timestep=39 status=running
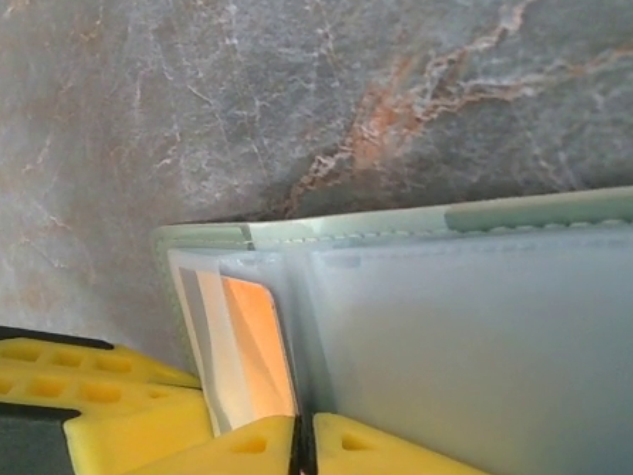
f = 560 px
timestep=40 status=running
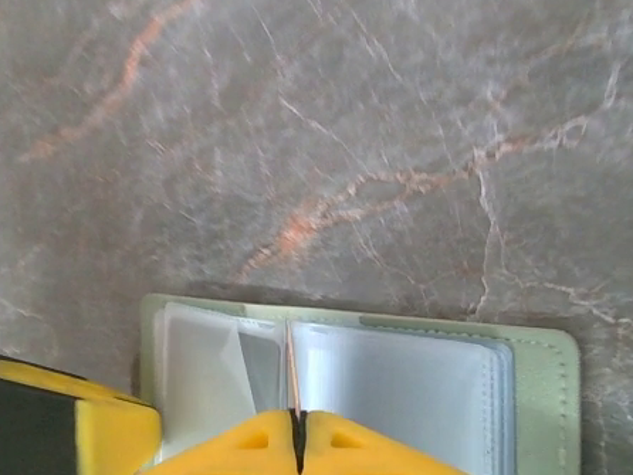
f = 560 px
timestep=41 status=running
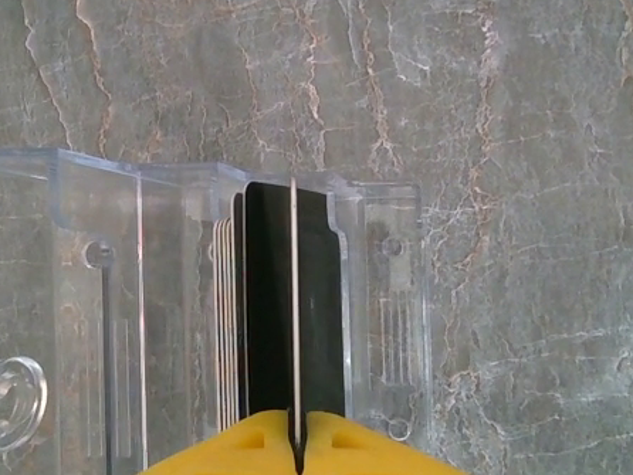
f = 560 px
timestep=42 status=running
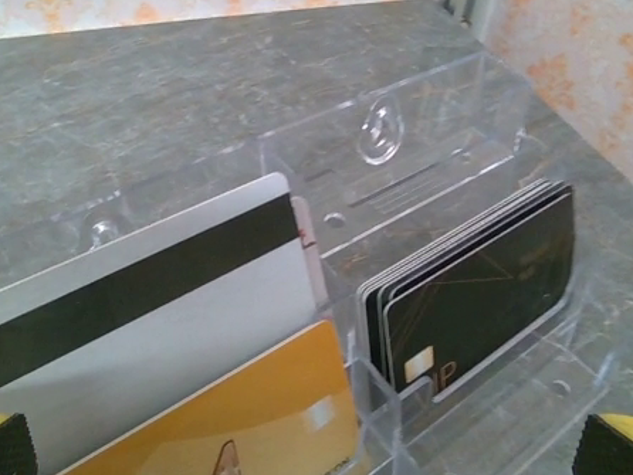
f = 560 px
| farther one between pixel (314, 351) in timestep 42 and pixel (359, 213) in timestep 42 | pixel (359, 213) in timestep 42 |
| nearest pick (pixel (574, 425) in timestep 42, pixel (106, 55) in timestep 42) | pixel (574, 425) in timestep 42 |
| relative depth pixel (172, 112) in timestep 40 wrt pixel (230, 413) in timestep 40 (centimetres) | 2.8 |
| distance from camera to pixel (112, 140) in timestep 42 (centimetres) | 31.4 |
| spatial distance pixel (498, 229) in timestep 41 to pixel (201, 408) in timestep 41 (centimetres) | 11.9 |
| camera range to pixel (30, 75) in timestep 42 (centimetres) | 35.6 |
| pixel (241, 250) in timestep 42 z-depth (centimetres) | 13.1 |
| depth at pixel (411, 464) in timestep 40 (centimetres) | 7.3 |
